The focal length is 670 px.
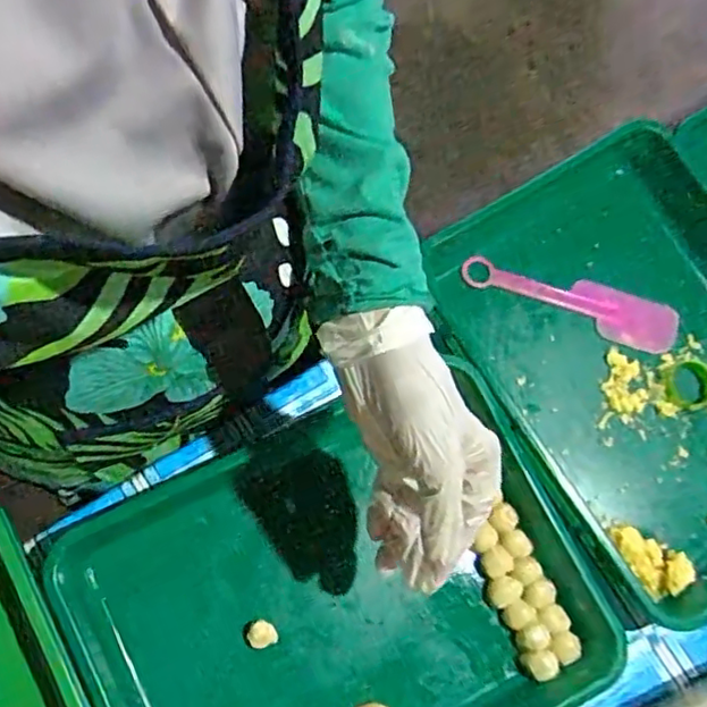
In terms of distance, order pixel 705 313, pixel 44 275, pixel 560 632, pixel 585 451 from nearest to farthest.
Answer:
pixel 44 275 → pixel 560 632 → pixel 585 451 → pixel 705 313

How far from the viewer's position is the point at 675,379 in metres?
0.60

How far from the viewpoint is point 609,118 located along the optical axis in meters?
1.72

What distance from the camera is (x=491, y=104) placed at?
1822 millimetres

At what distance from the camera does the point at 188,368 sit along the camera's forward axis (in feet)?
1.19

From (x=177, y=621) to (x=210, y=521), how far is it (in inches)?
3.11

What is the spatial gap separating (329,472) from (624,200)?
35.7cm

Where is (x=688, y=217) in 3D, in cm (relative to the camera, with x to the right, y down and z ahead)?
(28.5, -11.4, 62.6)

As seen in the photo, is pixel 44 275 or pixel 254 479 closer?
pixel 44 275

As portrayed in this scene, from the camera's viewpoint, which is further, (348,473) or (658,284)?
(658,284)

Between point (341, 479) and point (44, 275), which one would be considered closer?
point (44, 275)

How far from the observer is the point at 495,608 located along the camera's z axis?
519 mm

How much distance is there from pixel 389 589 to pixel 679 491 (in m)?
0.26

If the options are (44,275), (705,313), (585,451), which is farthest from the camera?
(705,313)

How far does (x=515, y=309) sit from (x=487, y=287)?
0.101 ft

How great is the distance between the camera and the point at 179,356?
0.35 m

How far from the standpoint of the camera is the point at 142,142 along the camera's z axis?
205 millimetres

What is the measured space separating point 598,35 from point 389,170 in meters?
1.60

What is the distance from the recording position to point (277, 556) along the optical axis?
20.08 inches

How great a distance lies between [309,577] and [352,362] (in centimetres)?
21.9

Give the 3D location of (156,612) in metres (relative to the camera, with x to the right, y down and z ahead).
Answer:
(-0.151, 0.198, 0.481)

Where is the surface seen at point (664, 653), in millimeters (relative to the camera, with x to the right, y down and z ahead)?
(243, 239, 539)

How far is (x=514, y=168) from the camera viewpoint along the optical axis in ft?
5.94
